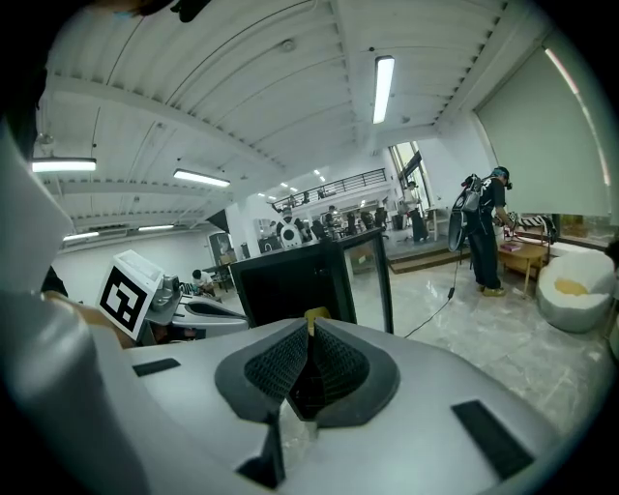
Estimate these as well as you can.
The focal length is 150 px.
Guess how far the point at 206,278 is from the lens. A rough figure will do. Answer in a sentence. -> From where the picture was taken, the point at 206,278 is about 11ft away.
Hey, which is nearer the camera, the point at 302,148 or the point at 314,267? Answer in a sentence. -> Between the point at 314,267 and the point at 302,148, the nearer to the camera turns out to be the point at 314,267.
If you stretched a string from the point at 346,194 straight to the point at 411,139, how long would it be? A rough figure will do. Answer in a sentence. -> The real-world distance between the point at 346,194 and the point at 411,139 is approximately 8ft.
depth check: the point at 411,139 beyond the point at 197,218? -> nope
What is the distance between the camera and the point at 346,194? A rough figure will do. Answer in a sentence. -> The distance from the camera to the point at 346,194 comes out to 15ft.
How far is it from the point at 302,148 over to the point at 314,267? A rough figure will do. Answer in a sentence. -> The Euclidean distance from the point at 302,148 to the point at 314,267 measures 10ft.
